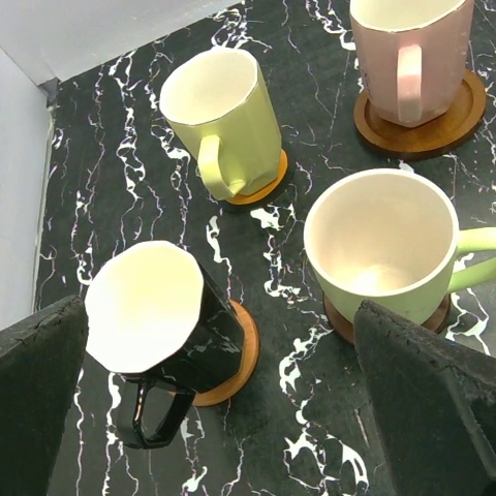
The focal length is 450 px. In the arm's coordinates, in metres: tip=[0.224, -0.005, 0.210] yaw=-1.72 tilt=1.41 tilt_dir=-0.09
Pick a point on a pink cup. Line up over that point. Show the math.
Pink cup: at (409, 33)
Where the gripper would land: (320, 413)
Error right in the picture ≈ 0.101 m
Error up in the picture ≈ 0.213 m
Picture right, in the arm's axes = (cos(yaw), sin(yaw)) = (cos(-1.72), sin(-1.72)) = (-0.149, -0.989)
Picture up, in the arm's axes = (-sin(yaw), cos(yaw)) = (0.989, -0.149)
Move = error right · picture right + error up · picture up = 0.101 · (-0.149, -0.989) + 0.213 · (0.989, -0.149) = (0.196, -0.132) m
Goal = tip + move = (0.224, -0.005) + (0.196, -0.132) = (0.420, -0.137) m
Distance to move = √(0.196² + (-0.132)²) = 0.236 m
Lined up before the move (within 0.02 m)? 0.236 ≥ 0.02, so no
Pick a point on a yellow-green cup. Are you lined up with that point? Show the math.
Yellow-green cup: at (388, 242)
Where the gripper would land: (320, 413)
Error right in the picture ≈ 0.064 m
Error up in the picture ≈ 0.098 m
Picture right, in the arm's axes = (cos(yaw), sin(yaw)) = (cos(-1.72), sin(-1.72)) = (-0.149, -0.989)
Picture up, in the arm's axes = (-sin(yaw), cos(yaw)) = (0.989, -0.149)
Move = error right · picture right + error up · picture up = 0.064 · (-0.149, -0.989) + 0.098 · (0.989, -0.149) = (0.087, -0.078) m
Goal = tip + move = (0.224, -0.005) + (0.087, -0.078) = (0.311, -0.083) m
Distance to move = √(0.087² + (-0.078)²) = 0.117 m
Lined up (within 0.02 m)? 0.117 ≥ 0.02, so no
